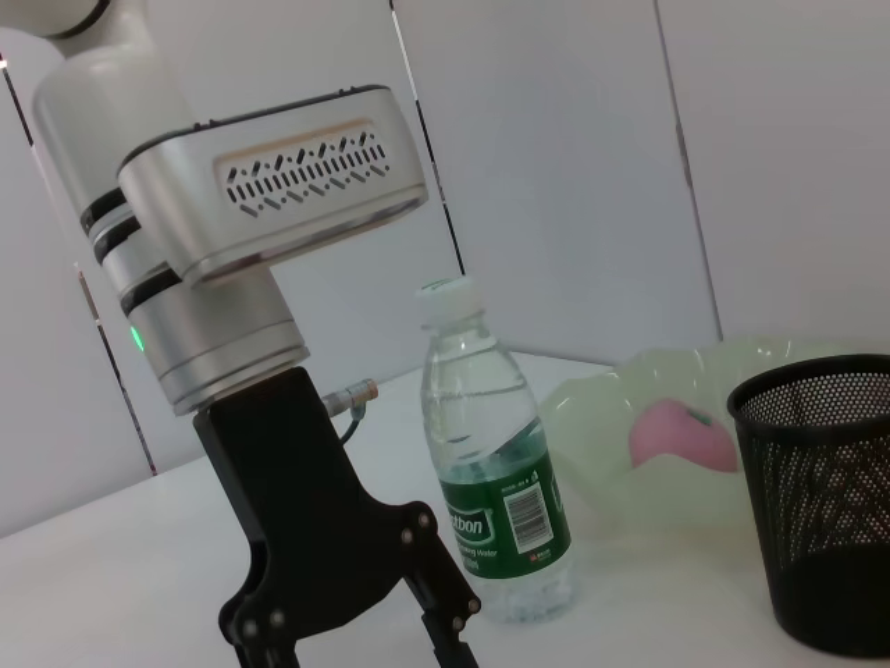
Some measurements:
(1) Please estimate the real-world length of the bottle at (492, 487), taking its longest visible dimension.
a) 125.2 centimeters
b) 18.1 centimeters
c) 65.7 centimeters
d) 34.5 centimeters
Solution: b
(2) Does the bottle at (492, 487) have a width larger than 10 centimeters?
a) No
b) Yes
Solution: a
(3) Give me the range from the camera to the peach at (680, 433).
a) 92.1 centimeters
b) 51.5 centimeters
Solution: b
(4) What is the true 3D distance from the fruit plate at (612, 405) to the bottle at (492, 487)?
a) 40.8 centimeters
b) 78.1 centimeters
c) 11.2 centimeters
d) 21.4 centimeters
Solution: d
